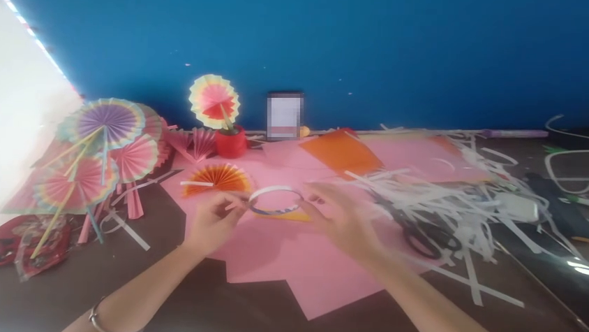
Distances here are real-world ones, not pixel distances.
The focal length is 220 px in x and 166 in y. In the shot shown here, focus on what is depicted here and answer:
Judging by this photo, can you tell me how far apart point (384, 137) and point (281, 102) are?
270mm

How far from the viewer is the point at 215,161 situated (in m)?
0.473

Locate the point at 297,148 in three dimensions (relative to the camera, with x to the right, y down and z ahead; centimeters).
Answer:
(0.6, -5.3, 54.0)

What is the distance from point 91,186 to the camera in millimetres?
332

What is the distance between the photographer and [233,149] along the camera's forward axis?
1.536ft

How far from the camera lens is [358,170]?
0.514m

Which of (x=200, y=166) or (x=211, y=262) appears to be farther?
(x=200, y=166)

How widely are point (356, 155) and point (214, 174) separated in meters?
0.309

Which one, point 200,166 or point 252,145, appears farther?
point 252,145

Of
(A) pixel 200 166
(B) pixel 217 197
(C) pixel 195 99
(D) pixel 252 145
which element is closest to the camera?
(B) pixel 217 197

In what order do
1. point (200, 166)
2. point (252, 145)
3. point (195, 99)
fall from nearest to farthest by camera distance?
point (195, 99) → point (200, 166) → point (252, 145)

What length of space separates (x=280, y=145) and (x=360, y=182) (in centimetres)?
18.6

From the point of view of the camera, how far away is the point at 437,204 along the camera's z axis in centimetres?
48.5

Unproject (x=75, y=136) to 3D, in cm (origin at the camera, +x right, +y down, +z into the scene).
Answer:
(-40.4, -6.3, 32.1)

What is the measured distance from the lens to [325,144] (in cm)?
55.6

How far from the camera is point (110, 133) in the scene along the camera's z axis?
33.8cm

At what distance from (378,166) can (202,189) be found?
1.172 feet

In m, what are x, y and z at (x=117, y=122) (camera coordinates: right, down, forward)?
(-0.332, -0.102, 0.344)

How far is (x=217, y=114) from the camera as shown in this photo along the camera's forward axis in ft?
1.314

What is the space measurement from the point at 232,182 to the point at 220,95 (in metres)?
0.229

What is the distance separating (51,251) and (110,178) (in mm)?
156

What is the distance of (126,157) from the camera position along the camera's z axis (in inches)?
14.81

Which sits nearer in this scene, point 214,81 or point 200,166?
point 214,81
